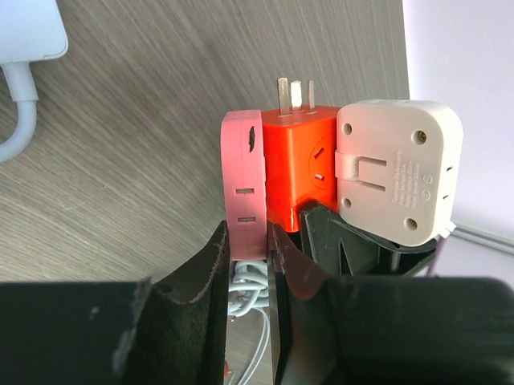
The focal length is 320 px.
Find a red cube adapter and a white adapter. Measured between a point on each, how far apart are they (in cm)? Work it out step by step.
Red cube adapter: at (299, 130), depth ≈ 14.6 cm
White adapter: at (398, 146), depth ≈ 13.1 cm
Offset across the image ≈ 4.1 cm
Depth offset = 14.6 − 13.1 = 1.5 cm
Straight-line distance = √(offset across the image² + depth offset²) = √(4.1² + 1.5²) = 4.4 cm
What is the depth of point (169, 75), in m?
0.215
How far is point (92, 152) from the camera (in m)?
0.192
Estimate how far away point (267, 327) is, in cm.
40.7
